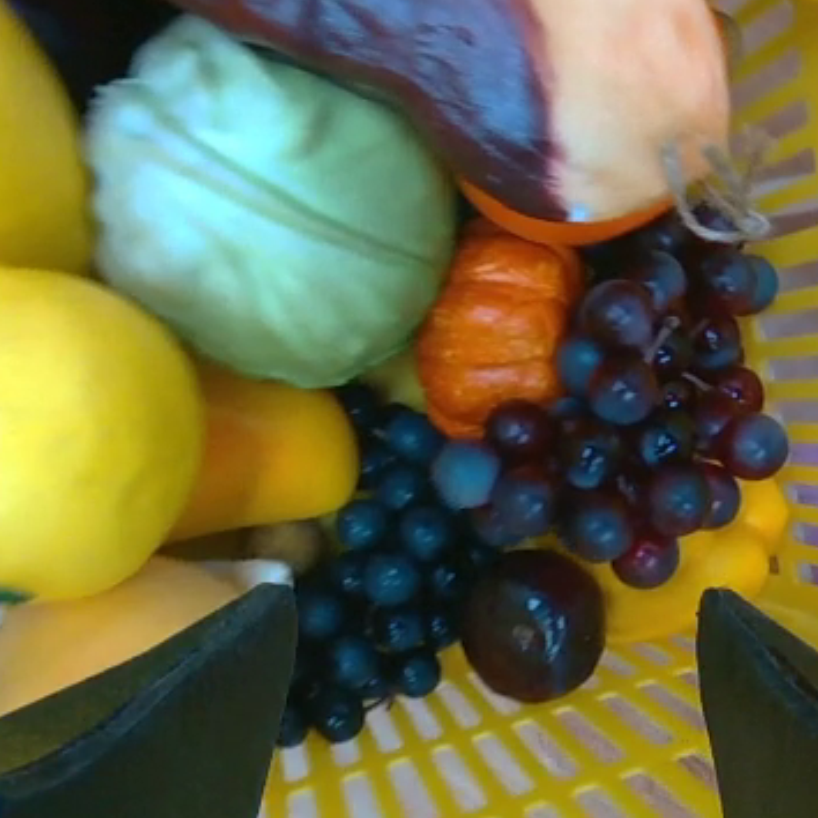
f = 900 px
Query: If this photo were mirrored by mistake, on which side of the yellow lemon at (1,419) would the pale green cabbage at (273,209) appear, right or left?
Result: Left
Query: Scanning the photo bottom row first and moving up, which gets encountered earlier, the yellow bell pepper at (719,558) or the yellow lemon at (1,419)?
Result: The yellow bell pepper
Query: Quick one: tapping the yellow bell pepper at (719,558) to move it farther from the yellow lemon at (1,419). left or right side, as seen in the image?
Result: Left
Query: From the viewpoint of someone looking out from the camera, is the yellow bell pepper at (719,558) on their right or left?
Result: Right
